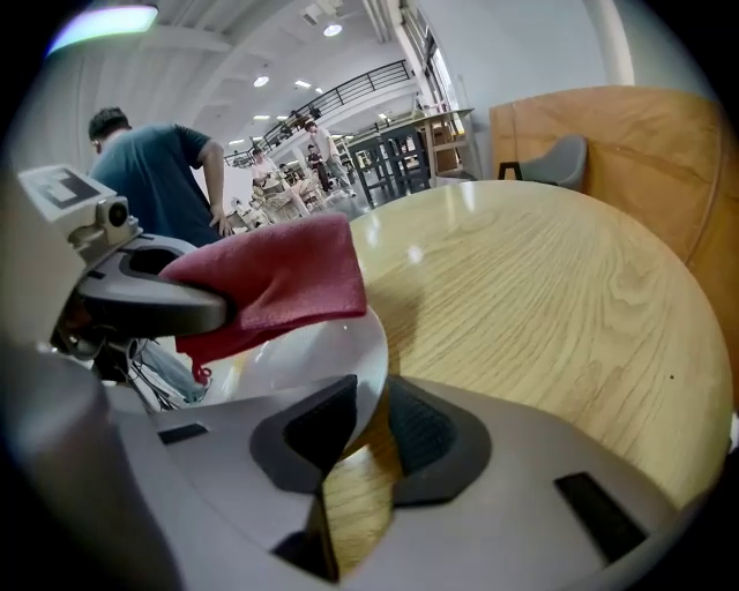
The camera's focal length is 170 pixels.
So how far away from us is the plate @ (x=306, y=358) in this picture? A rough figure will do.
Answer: About 6 in
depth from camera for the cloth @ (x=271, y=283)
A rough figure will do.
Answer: About 4 in
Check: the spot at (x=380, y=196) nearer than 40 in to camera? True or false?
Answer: False
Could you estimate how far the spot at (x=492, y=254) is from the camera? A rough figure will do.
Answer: About 6 in
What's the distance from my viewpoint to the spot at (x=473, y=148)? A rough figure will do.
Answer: About 51 in
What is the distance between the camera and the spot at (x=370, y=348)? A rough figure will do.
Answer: About 5 in
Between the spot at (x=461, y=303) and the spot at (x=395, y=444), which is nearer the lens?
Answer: The spot at (x=395, y=444)
